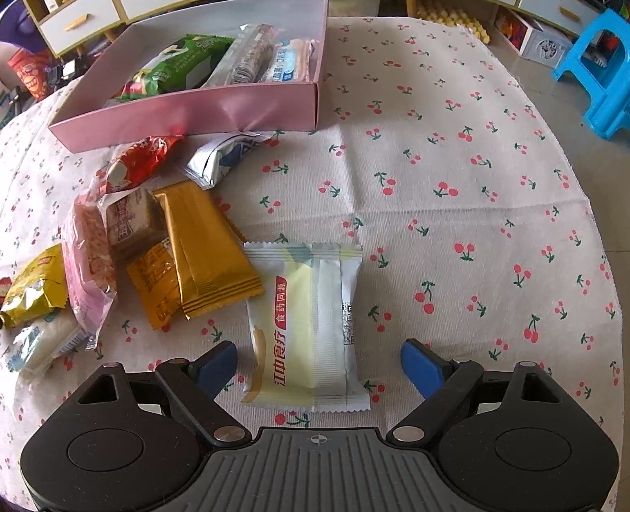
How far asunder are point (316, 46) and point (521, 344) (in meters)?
0.297

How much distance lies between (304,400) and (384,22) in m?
0.399

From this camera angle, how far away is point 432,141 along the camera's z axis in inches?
8.11

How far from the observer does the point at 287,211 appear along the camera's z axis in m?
0.187

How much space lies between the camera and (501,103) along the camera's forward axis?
0.711 ft

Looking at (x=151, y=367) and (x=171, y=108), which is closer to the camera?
(x=151, y=367)

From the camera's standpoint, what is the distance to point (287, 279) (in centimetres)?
15.9

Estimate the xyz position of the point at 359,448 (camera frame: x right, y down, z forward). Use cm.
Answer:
(0.9, 3.8, 5.2)

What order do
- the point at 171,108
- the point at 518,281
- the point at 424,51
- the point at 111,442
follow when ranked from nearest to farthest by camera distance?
1. the point at 111,442
2. the point at 518,281
3. the point at 171,108
4. the point at 424,51

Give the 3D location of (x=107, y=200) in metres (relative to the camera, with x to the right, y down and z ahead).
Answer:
(-0.156, -0.044, 0.189)

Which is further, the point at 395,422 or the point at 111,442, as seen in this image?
the point at 395,422

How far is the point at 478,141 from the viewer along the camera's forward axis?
20.5 centimetres

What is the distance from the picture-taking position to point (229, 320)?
161 millimetres

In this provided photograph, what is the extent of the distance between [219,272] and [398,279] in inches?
3.81

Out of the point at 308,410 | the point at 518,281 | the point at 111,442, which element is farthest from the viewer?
the point at 518,281

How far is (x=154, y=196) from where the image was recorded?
0.589 feet

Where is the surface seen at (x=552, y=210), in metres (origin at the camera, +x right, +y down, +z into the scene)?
(0.175, -0.036, 0.174)

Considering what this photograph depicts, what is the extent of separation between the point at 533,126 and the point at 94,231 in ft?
1.137

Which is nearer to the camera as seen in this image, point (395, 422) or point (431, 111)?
point (395, 422)

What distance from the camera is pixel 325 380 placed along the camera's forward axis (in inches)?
5.27

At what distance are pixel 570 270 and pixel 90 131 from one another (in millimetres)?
394

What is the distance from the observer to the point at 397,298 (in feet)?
0.533

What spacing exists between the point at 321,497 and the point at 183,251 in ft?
0.454
